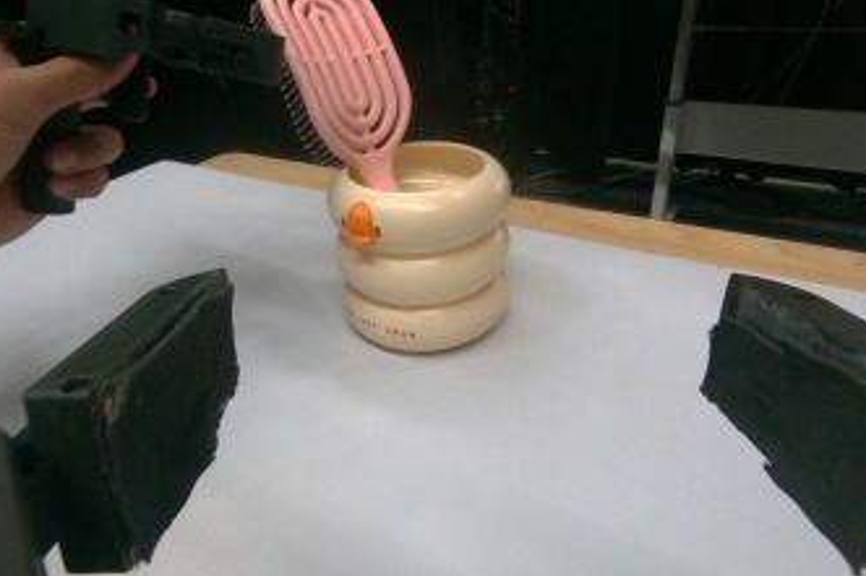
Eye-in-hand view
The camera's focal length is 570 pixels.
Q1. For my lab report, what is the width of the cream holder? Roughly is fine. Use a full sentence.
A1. To fit around the cream holder, the fingers should spread 9 cm.

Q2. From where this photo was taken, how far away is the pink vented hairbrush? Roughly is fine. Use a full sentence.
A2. The distance from the camera to the pink vented hairbrush is 30 cm.

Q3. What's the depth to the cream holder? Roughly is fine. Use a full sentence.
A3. In camera coordinates, the cream holder has a depth of 29 cm.

